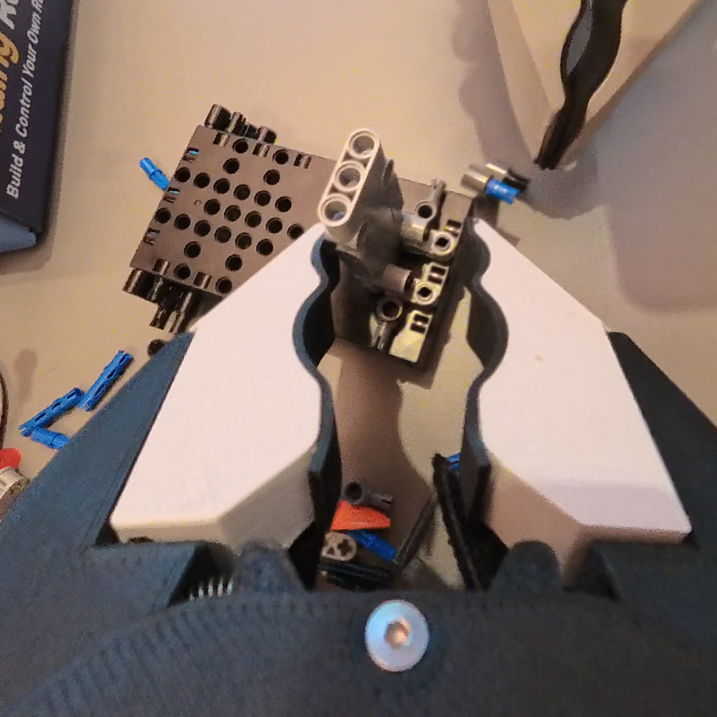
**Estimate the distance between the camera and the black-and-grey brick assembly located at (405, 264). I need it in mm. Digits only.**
151

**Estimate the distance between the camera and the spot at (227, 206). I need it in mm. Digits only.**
171

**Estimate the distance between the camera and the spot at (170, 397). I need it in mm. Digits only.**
85

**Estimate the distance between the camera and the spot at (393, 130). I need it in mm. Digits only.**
190

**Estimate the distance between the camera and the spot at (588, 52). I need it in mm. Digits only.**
128

